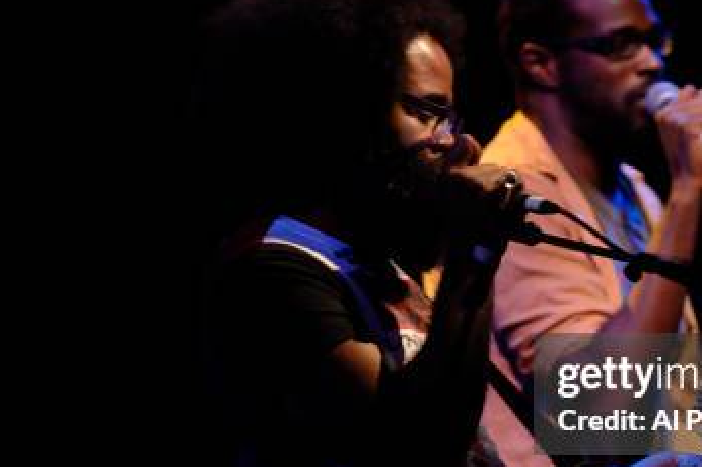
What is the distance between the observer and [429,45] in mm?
5173

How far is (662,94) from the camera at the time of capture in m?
6.39

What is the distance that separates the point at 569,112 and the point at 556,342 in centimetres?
104

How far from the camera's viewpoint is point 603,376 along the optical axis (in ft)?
18.2

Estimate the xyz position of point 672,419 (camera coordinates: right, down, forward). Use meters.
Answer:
(0.61, 0.35, 5.64)

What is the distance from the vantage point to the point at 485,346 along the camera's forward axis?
4257 mm

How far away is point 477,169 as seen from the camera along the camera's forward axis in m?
4.34

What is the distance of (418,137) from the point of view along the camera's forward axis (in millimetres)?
4820

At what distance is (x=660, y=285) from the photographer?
557 centimetres

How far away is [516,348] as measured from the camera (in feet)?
19.1

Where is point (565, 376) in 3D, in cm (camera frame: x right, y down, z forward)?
(41, 27, 561)

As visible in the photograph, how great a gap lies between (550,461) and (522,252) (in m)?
0.57

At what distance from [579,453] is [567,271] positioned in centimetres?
51

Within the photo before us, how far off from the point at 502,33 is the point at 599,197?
0.65 meters

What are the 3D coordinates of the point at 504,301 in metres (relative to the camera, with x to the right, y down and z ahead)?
(0.31, 0.14, 5.88)

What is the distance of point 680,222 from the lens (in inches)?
233
